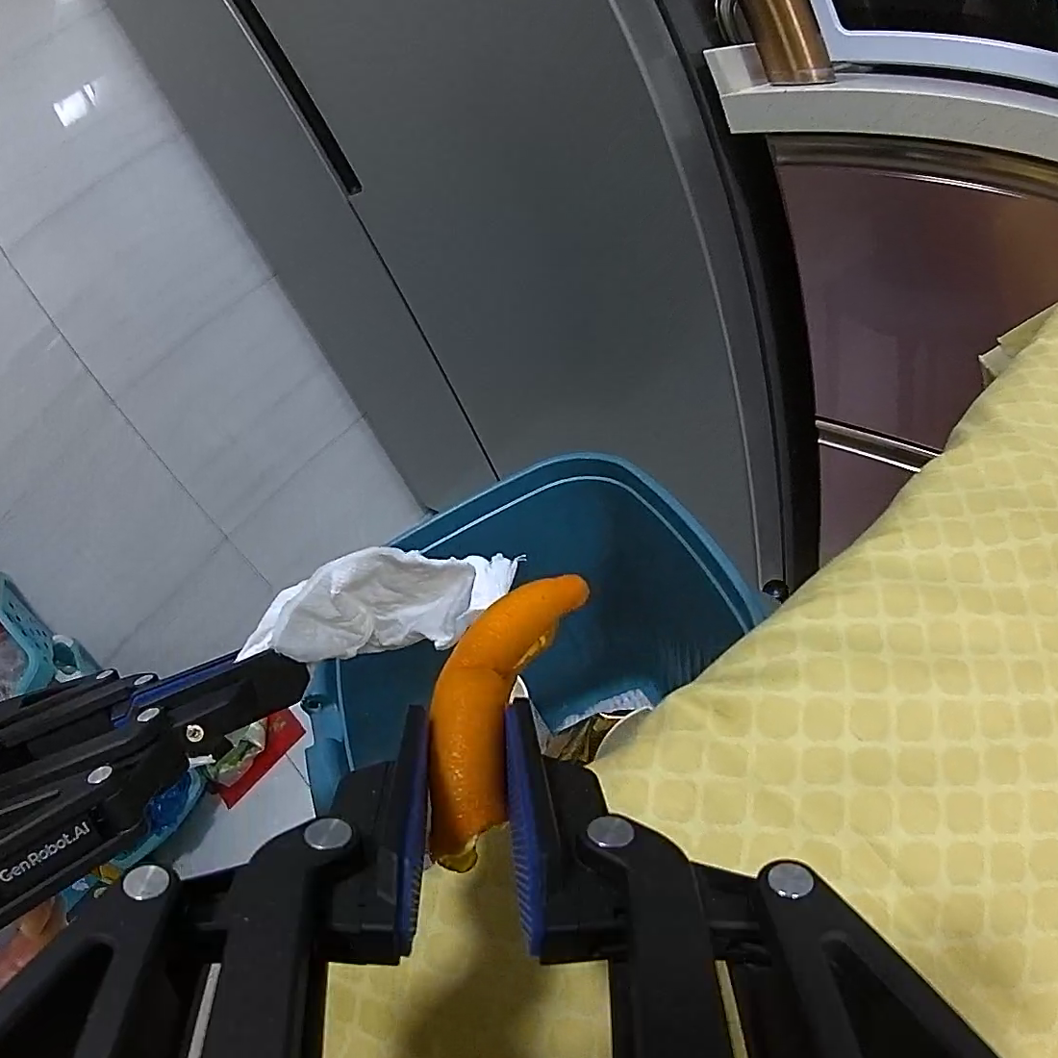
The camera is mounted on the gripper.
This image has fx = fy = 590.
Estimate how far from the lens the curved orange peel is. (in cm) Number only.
12.6
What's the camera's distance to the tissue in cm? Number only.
17.0
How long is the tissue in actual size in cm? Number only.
7.9
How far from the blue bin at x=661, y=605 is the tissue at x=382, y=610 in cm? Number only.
20.2
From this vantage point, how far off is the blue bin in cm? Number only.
32.0
